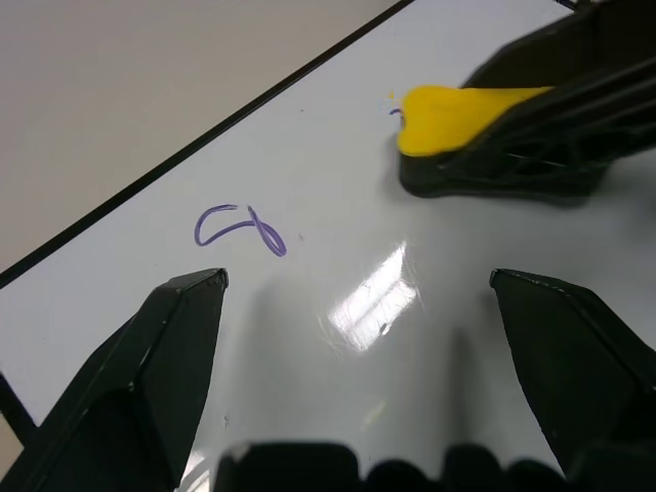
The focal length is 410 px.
From the camera, how far is pixel (101, 403)?
Answer:
approximately 5.7cm
Would you say pixel (168, 150) lies more than 20cm from where the camera is? (Y/N)
Answer:
N
Which is farther away in this picture, pixel (507, 311) or pixel (345, 49)?
Answer:
pixel (345, 49)
Give an estimate of the distance between pixel (13, 356) and pixel (345, 49).
Answer:
approximately 17.7cm
From where the camera is, is pixel (520, 304) the more distant one compared to pixel (268, 103)? (Y/N)
Answer:
N
I'd like to know the distance between pixel (268, 103) and pixel (507, 311).
Answer:
approximately 12.9cm
